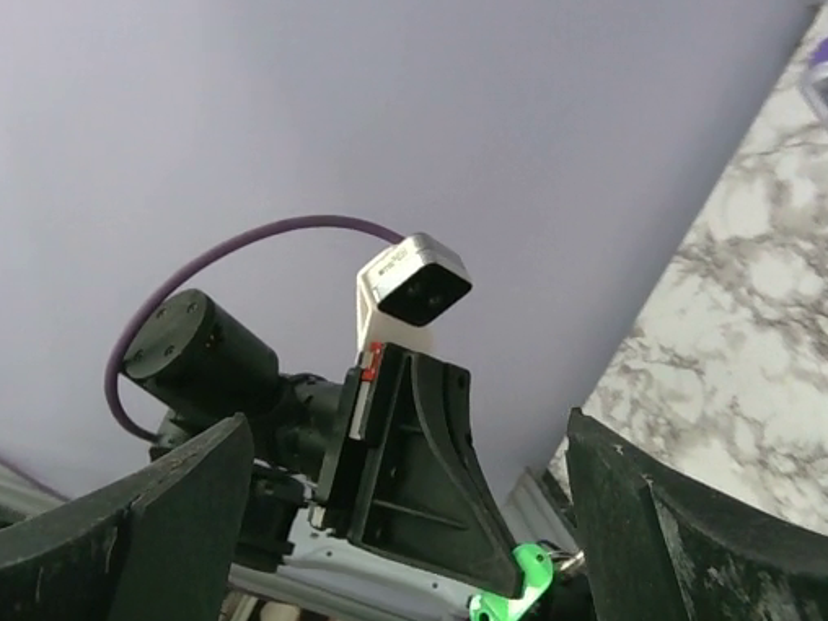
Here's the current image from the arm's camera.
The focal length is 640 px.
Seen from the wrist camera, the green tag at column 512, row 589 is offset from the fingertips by 0.040m right.
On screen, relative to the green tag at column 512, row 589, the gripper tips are higher.
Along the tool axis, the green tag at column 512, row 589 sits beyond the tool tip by 0.014m.
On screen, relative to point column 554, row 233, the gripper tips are lower.
